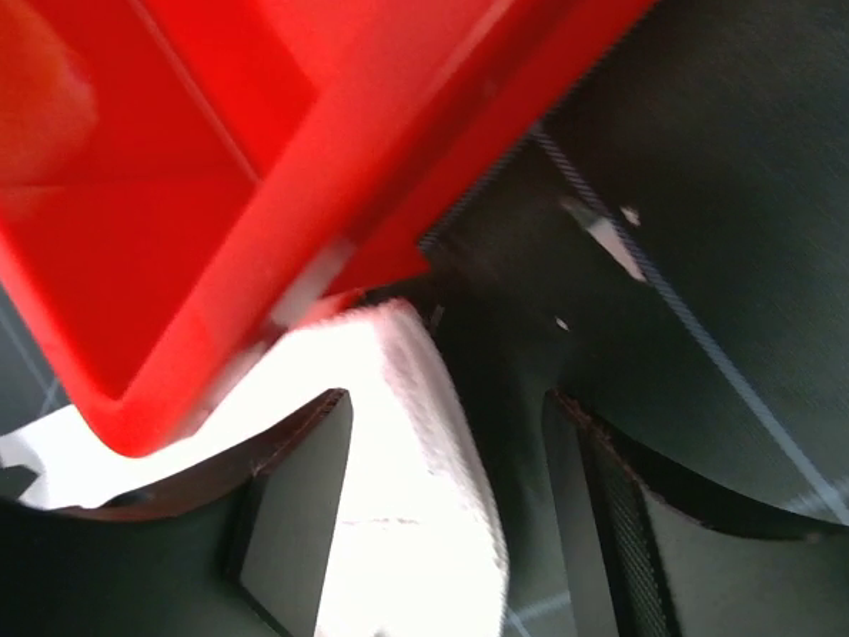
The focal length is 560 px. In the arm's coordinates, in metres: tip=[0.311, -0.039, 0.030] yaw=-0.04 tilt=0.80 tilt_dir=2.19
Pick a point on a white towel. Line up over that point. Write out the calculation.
White towel: at (411, 613)
Where the gripper would land: (482, 386)
Gap right in the image ≈ -0.021 m
Gap up in the image ≈ -0.084 m
Image right, in the arm's axes = (cos(yaw), sin(yaw)) = (cos(-0.04), sin(-0.04)) = (0.999, -0.040)
Image up, in the arm's axes = (-sin(yaw), cos(yaw)) = (0.040, 0.999)
Move = gap right * image right + gap up * image up = -0.021 * (0.999, -0.040) + (-0.084) * (0.040, 0.999) = (-0.024, -0.083) m
New position = tip + move = (0.311, -0.039) + (-0.024, -0.083) = (0.287, -0.122) m
Length of the move = sqrt((-0.024)^2 + (-0.083)^2) = 0.086 m
Lined up before the move (within 0.02 m)? 0.086 >= 0.02, so no
